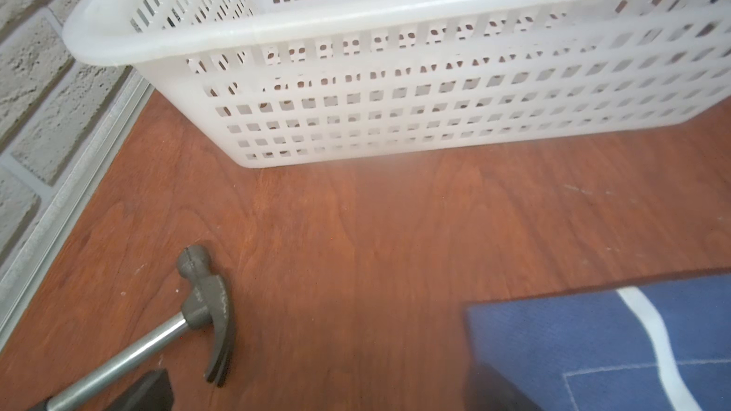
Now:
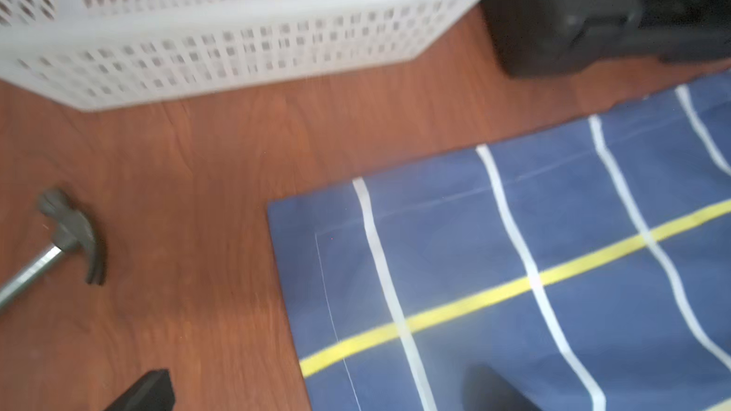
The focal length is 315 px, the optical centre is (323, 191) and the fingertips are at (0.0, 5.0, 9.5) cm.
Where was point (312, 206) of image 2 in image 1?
[548, 323]
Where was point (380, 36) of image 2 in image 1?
[639, 78]
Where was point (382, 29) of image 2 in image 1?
[646, 67]
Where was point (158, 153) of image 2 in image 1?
[315, 220]
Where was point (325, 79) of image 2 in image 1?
[532, 146]
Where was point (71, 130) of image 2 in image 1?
[227, 187]
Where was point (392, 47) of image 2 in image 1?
[647, 100]
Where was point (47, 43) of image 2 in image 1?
[226, 52]
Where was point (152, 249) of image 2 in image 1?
[294, 346]
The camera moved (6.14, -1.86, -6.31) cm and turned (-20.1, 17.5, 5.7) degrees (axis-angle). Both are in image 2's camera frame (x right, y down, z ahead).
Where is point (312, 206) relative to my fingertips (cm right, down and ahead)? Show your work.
Match in image 1: (548, 323)
Lens distortion: small
Without the rotation = (548, 323) rotated by (20.1, -17.5, -5.7) degrees = (421, 182)
Shift in x = 421 - 312 = 109 px
Pixels from centre = 421 - 323 = 98 px
Depth = (focal length * move right - pixels from centre * move ahead) / shift = (315 * 6.14 - 98 * (-6.31)) / 109 = (1934.1 - (-618.38)) / 109 = 2552.48 / 109 = 23.4 cm
Right of the camera = (x - centre x) * depth / focal length = (312 - 323) * 23.4 / 315 = -0.8 cm
Down from the camera = (y - centre y) * depth / focal length = (206 - 191) * 23.4 / 315 = 1.1 cm
Offset = (right, down, depth) - fingertips = (-0.8, 1.1, 23.4) - (0.0, 5.0, 9.5) = (-0.8, -3.9, 13.9) cm
Between the fingers? no
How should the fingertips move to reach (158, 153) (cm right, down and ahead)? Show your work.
Match in image 1: (315, 220)
Lens distortion: small
Without the rotation = (315, 220) rotated by (20.1, -17.5, -5.7) degrees = (209, 111)
Shift in x = 209 - 158 = 51 px
Pixels from centre = 209 - 323 = -114 px
Depth = (focal length * move right - pixels from centre * move ahead) / shift = (315 * 6.14 - (-114) * (-6.31)) / 51 = (1934.1 - 719.34) / 51 = 1214.76 / 51 = 23.8 cm
Right of the camera ~ -12.5 cm
Down from the camera ~ -2.7 cm
Offset = (right, down, depth) - fingertips = (-12.5, -2.7, 23.8) - (0.0, 5.0, 9.5) = (-12.5, -7.7, 14.3) cm
Between the fingers? no
